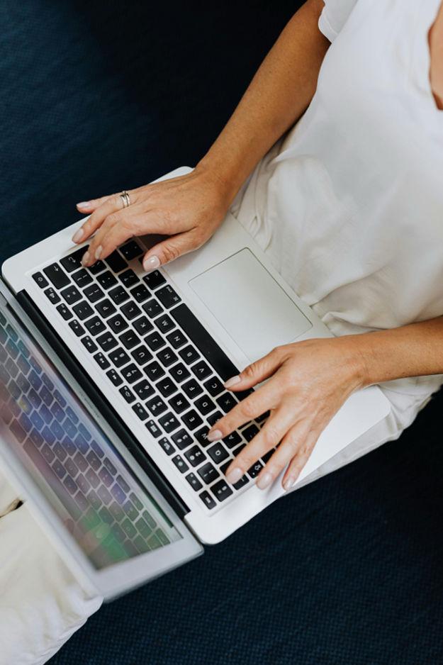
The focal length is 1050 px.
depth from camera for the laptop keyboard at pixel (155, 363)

Maybe 38.9 inches.

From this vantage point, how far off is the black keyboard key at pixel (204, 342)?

That's 39.4 inches.

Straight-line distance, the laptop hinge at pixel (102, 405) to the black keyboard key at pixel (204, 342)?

approx 4.5 inches

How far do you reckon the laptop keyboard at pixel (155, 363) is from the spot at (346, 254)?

The distance is about 8.2 inches.

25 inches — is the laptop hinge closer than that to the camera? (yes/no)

no

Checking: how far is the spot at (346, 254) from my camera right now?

39.1 inches from the camera.

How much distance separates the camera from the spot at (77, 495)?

I'd say 35.6 inches.

